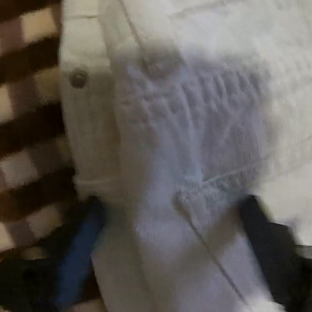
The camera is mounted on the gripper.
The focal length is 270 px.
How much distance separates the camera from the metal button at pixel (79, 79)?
The metal button at pixel (79, 79) sits about 3.8 inches away.
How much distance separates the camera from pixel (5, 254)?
Pixel (5, 254) sits about 4.2 inches away.
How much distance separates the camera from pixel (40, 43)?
Pixel (40, 43) sits about 3.9 inches away.
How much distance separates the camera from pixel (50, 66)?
Pixel (50, 66) sits about 4.0 inches away.
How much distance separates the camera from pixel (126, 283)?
Pixel (126, 283) sits about 4.4 inches away.
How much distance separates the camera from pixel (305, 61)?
Pixel (305, 61) sits about 4.0 inches away.
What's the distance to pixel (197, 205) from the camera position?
About 4.0 inches.
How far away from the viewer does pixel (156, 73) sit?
About 3.4 inches from the camera.
